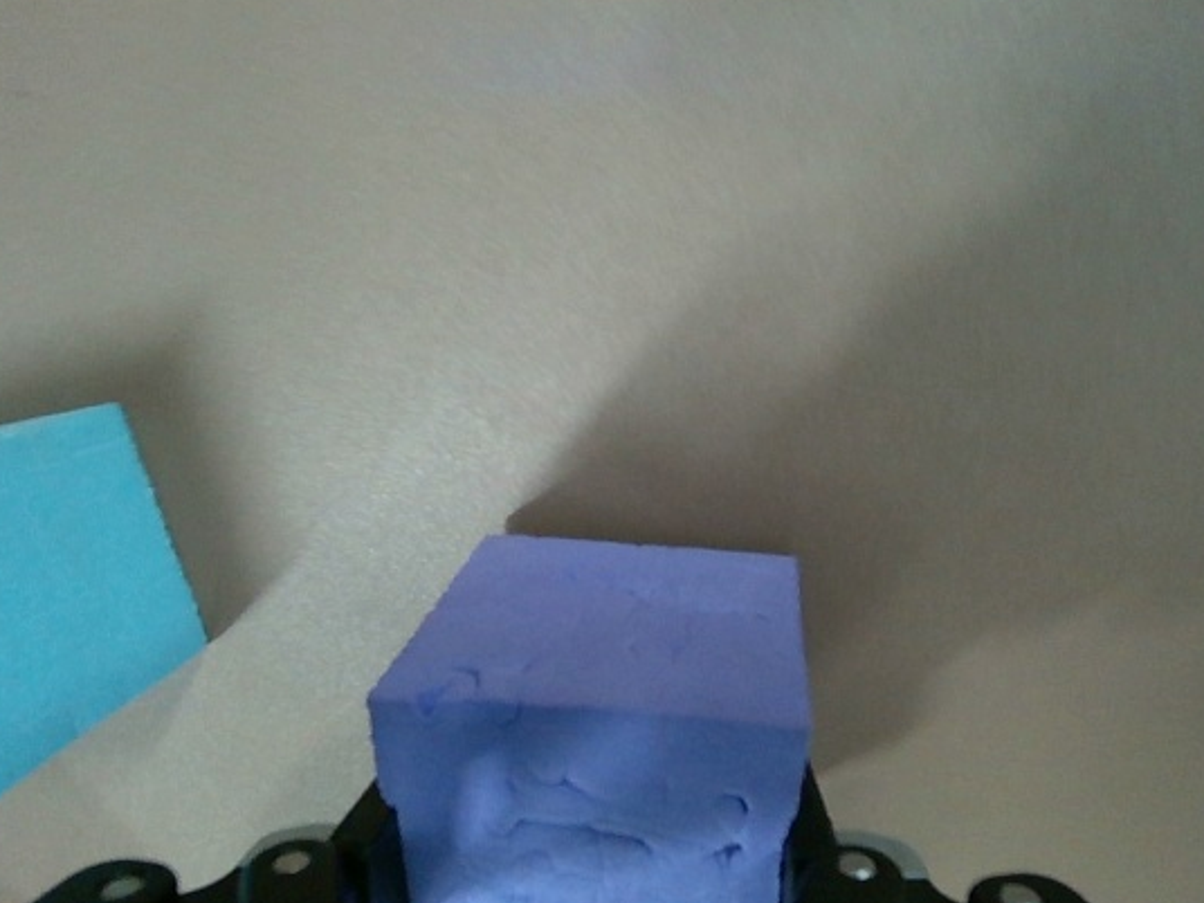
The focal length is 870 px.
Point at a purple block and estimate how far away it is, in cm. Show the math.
Pixel: (591, 715)
Edges: (378, 772), (803, 772)
Size in the image = 803 - 378 = 425 px
Actual size ≈ 6.0 cm
Depth = focal length × actual size / size in the image = 870 × 6.0 / 425 = 12.3 cm
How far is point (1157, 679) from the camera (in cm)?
17.2
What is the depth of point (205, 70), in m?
0.165
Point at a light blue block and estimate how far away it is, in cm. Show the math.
Pixel: (61, 605)
Edges: (67, 414), (67, 742)
Size in the image = 742 - 414 = 328 px
Actual size ≈ 6.4 cm
Depth = focal length × actual size / size in the image = 870 × 6.4 / 328 = 17.0 cm
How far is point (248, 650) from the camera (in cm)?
20.3
